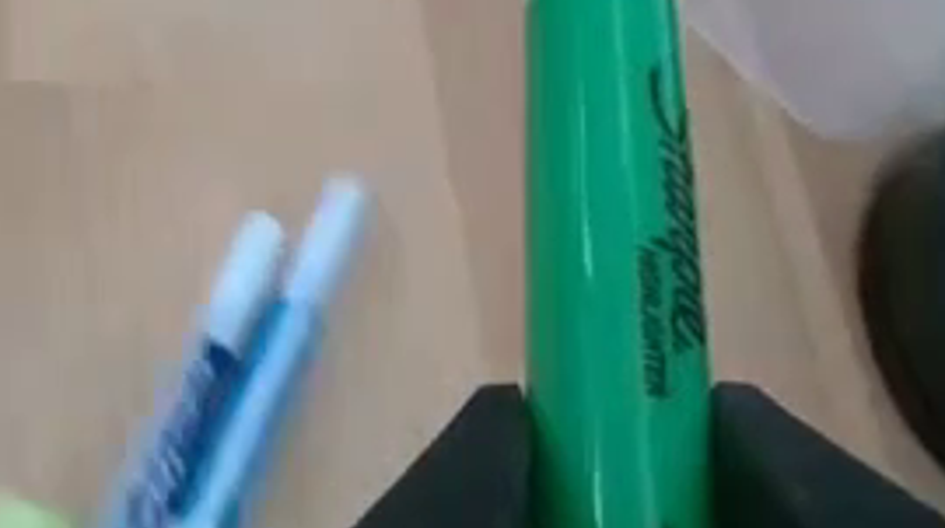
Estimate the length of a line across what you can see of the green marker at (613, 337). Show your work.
True size ≈ 1.5 cm
Endpoints: (531, 338), (706, 336)
Size in the image = √((706 − 531)² + (338 − 336)²) = 175 px
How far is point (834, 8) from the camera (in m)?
0.279
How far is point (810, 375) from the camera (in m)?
0.266
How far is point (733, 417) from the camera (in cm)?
9.4
